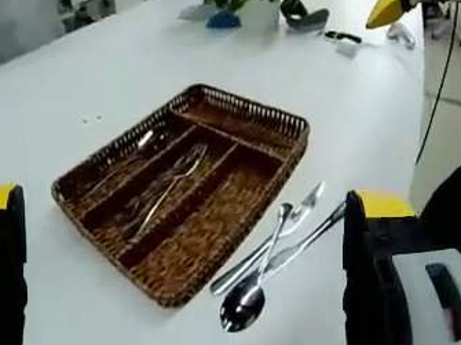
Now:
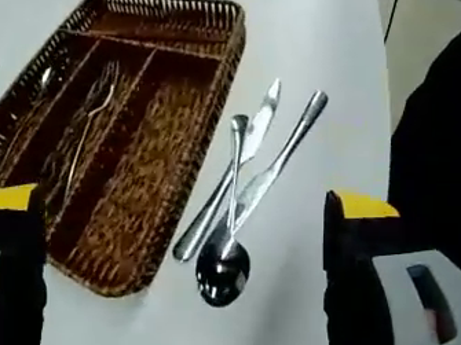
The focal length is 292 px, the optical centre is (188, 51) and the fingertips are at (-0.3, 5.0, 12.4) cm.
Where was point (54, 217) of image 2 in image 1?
[128, 240]
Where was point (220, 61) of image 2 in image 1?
[283, 161]
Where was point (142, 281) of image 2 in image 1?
[182, 299]
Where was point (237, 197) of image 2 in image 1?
[269, 259]
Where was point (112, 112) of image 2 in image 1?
[193, 180]
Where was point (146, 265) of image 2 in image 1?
[189, 290]
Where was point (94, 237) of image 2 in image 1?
[154, 262]
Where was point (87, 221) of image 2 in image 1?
[152, 250]
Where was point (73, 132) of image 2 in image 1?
[158, 186]
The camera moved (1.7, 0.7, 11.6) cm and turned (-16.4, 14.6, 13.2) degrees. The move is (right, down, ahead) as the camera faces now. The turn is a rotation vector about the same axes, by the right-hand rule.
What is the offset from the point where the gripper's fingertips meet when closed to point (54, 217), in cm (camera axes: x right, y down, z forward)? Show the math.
In image 1: (128, 240)
Lens distortion: too large to triangulate
Estimated depth: about 24.2 cm
Right of the camera: about -13.9 cm
Down from the camera: about 17.2 cm
From the fingertips = (right, down, depth) - fingertips = (-13.9, 17.2, 24.2) - (-0.3, 5.0, 12.4) = (-13.6, 12.2, 11.8) cm
Would the fingertips close on that exact spot? no
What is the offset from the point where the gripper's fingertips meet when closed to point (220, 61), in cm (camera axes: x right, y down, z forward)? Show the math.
In image 1: (283, 161)
Lens distortion: too large to triangulate
Estimated depth: about 30.8 cm
Right of the camera = (x - centre x) * depth / focal length = (220 - 188) * 30.8 / 292 = 3.4 cm
Down from the camera = (y - centre y) * depth / focal length = (61 - 51) * 30.8 / 292 = 1.1 cm
From the fingertips = (right, down, depth) - fingertips = (3.4, 1.1, 30.8) - (-0.3, 5.0, 12.4) = (3.7, -3.9, 18.4) cm
Would the fingertips close on that exact spot? no
